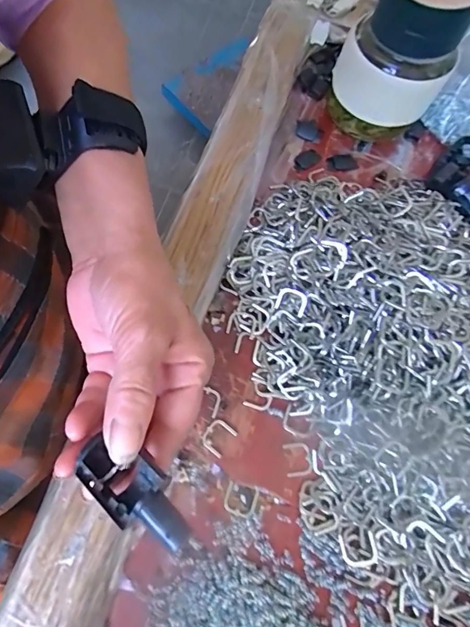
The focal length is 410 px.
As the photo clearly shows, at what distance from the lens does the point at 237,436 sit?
0.256 m

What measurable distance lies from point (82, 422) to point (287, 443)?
129 mm

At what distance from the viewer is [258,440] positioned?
0.257 metres

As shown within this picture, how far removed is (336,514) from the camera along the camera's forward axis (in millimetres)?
244

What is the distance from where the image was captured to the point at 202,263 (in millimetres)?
280

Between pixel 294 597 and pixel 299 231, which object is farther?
pixel 299 231

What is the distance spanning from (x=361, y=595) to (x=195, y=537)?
94mm

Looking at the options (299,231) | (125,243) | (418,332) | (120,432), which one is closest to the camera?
(120,432)

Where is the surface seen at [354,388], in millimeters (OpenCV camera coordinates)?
(70, 44, 258)

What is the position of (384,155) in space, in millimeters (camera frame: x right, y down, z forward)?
(122, -132, 353)

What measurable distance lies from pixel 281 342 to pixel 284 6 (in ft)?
1.056

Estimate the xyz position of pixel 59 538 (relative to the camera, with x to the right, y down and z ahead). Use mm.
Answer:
(-91, 115, 209)

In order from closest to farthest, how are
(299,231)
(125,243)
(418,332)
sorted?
(125,243) → (418,332) → (299,231)

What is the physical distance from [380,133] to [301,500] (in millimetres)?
280

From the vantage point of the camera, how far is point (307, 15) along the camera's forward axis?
0.374m

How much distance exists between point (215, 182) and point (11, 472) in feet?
0.848

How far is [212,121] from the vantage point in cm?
116.4

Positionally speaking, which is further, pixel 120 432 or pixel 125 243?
pixel 125 243

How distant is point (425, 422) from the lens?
24.0 centimetres

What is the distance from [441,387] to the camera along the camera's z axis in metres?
0.246

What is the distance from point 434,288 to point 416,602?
171 mm

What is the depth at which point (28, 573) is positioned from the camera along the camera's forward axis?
0.203m
